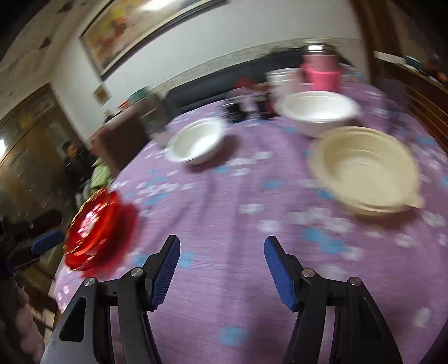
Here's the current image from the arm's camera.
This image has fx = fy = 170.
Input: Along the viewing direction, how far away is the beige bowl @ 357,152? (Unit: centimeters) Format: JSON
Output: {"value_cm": 19.2}
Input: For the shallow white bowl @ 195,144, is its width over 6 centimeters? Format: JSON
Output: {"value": true}
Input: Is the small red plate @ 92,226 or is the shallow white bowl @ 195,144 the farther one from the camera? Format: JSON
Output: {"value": "shallow white bowl"}
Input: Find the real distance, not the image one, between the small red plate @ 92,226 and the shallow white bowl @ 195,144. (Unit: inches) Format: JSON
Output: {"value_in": 11.3}
